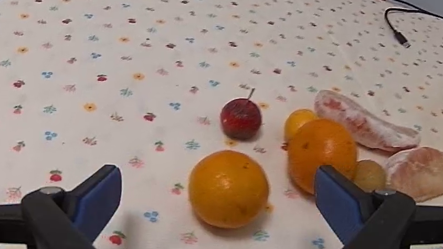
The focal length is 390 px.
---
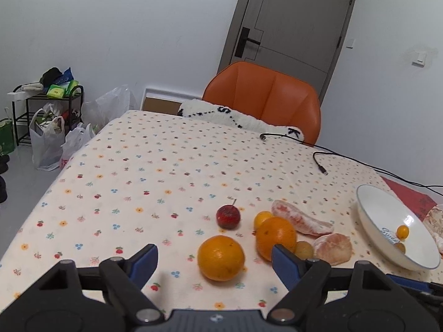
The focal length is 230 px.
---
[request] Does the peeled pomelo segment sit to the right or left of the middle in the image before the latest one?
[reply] right
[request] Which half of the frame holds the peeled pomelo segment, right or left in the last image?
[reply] right
